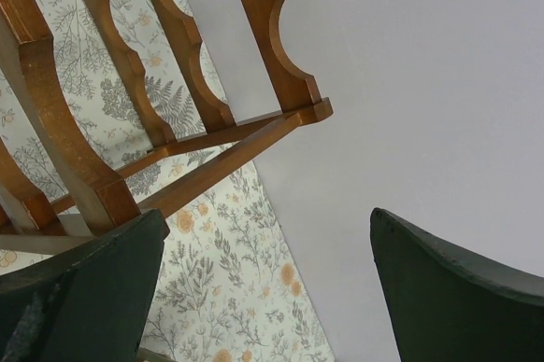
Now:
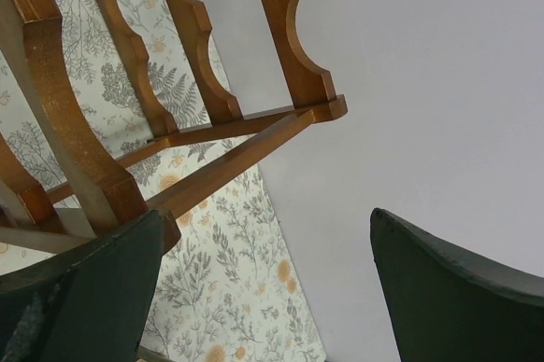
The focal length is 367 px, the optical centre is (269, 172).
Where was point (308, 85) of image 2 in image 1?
[294, 89]
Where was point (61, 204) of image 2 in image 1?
[64, 213]
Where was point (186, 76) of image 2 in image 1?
[182, 88]
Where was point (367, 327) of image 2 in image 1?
[373, 327]
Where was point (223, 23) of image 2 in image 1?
[217, 36]
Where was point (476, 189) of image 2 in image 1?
[468, 184]
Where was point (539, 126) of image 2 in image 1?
[524, 119]
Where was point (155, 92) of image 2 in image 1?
[153, 105]
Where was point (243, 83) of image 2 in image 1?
[239, 92]
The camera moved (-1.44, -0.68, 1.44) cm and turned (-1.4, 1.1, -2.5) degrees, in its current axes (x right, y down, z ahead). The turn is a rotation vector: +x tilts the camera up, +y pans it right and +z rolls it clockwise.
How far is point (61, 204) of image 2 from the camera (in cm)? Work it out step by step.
Match in image 1: (64, 213)
Lens distortion: small
Corrected for the turn = (64, 213) rotated by (1.4, -1.1, 2.5) degrees = (54, 195)
Shift in y = 195 - 204 = -9 px, too small to triangulate
Depth: about 38.3 cm
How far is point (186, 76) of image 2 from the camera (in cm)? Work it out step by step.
Match in image 1: (182, 88)
Lens distortion: small
Corrected for the turn = (182, 88) rotated by (1.4, -1.1, 2.5) degrees = (178, 74)
Shift in x = 178 - 186 = -8 px, too small to triangulate
Depth: about 53.0 cm
